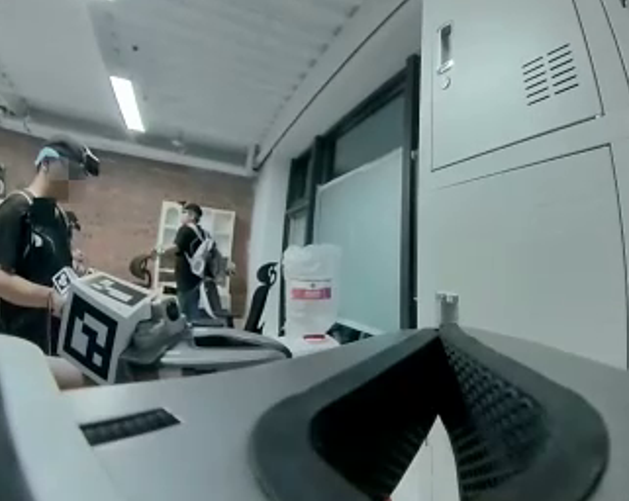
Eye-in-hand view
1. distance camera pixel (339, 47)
189 centimetres
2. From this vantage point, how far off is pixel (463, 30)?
33 centimetres
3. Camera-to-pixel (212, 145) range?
442 centimetres
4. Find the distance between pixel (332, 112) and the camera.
259 centimetres
